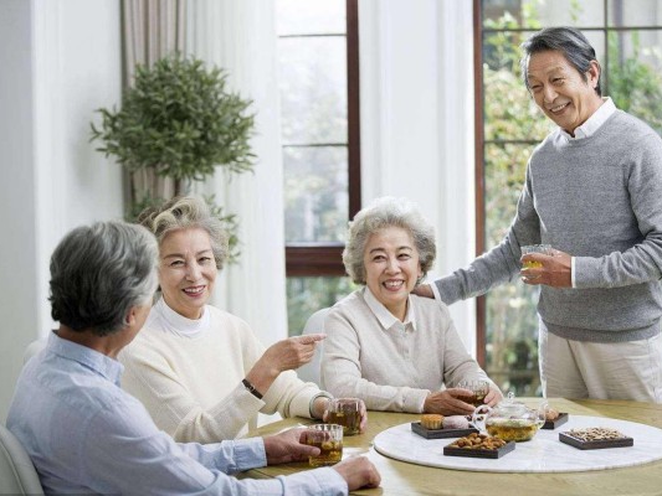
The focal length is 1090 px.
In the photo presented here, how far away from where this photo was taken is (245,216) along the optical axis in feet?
15.7

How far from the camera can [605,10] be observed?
4.76 meters

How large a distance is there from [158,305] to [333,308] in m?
0.54

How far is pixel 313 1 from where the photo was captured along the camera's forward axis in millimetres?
4964

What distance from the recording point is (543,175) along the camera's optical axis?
332 centimetres

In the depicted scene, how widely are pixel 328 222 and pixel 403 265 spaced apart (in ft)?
6.36

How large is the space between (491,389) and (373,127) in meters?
2.15

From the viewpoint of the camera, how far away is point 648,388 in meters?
3.14

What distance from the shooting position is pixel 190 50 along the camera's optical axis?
478 cm

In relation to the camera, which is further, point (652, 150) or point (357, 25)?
point (357, 25)

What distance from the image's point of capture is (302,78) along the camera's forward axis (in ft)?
16.4

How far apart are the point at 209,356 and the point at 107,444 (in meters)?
1.03

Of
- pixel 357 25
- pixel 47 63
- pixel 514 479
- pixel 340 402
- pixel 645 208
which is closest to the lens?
pixel 514 479

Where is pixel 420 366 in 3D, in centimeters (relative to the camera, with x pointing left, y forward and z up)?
(-25, 308, -33)

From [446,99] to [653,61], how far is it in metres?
0.93

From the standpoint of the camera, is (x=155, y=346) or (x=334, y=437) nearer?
(x=334, y=437)

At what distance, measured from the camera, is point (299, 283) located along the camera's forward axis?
16.5ft

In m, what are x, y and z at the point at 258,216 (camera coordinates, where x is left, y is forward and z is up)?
(0.32, 4.79, 0.14)

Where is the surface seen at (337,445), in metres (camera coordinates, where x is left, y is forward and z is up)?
(-0.01, 2.28, -0.41)

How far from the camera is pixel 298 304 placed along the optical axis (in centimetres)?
505

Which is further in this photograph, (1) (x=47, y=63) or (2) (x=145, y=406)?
(1) (x=47, y=63)

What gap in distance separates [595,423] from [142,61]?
285 cm

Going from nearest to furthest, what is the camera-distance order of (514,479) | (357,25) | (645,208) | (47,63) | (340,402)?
(514,479)
(340,402)
(645,208)
(47,63)
(357,25)
